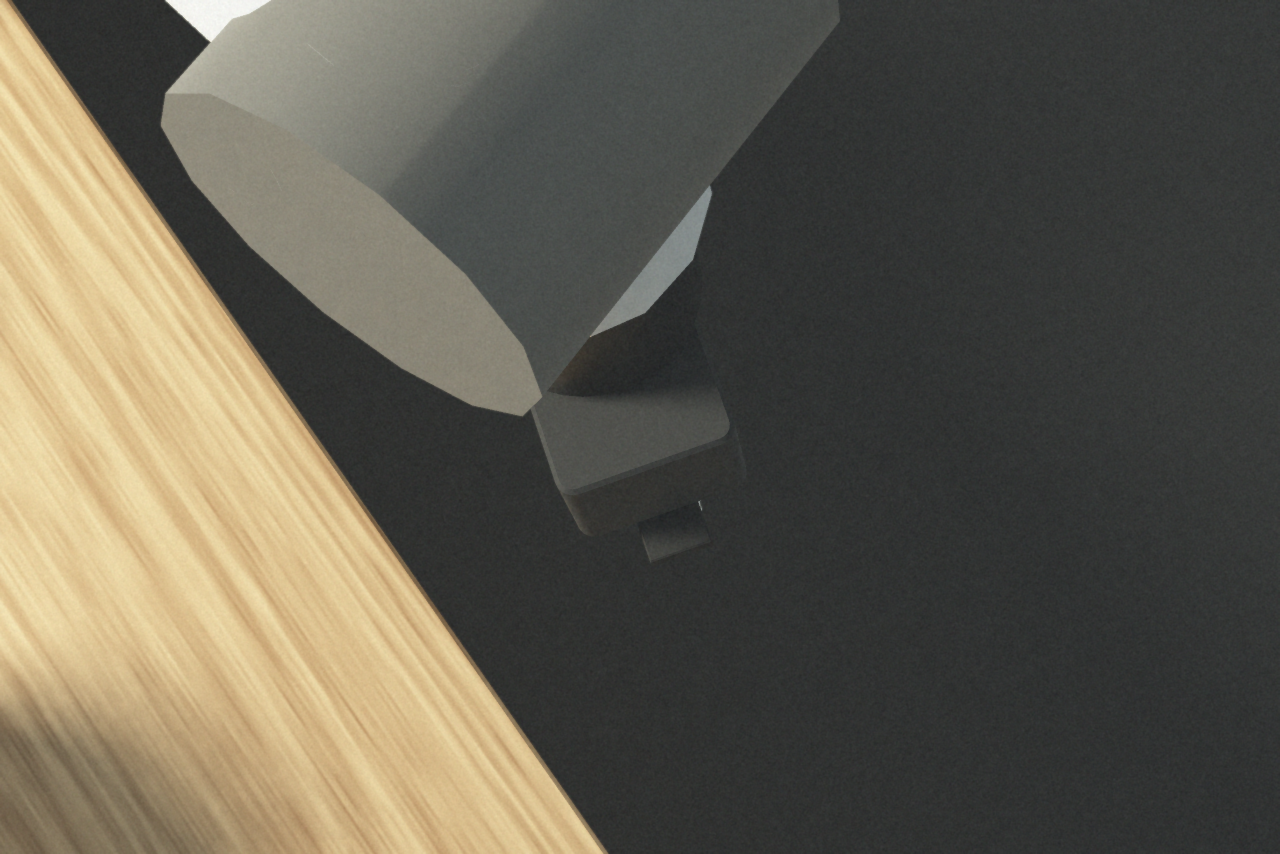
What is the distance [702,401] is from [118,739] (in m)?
0.465

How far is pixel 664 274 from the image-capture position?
1.949 feet

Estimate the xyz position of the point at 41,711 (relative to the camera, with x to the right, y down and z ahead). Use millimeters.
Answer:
(-253, 120, 1043)

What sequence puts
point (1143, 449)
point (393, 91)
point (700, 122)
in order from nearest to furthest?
1. point (393, 91)
2. point (700, 122)
3. point (1143, 449)

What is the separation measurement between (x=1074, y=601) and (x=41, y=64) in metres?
0.971

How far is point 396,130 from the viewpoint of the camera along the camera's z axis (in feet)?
1.594

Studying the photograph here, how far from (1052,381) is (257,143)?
1441mm

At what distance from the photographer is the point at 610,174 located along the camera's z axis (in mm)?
507

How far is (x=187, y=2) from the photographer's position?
1.735ft

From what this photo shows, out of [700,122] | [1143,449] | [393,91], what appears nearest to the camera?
[393,91]

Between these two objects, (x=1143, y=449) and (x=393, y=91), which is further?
(x=1143, y=449)

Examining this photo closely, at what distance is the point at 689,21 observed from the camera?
0.511 m

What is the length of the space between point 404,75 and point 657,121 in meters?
0.055

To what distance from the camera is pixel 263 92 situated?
49.3cm

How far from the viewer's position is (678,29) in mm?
509

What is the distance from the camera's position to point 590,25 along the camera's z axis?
0.500 metres

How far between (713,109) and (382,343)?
0.101 metres

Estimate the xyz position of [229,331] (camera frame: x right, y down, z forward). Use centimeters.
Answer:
(-18.3, -4.3, 109.9)

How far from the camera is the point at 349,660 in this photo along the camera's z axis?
105.7 cm

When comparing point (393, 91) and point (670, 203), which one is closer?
point (393, 91)

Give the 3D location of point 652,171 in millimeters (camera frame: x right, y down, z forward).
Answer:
(3, -53, 515)

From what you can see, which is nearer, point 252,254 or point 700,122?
point 700,122

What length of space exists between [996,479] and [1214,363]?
0.199 meters
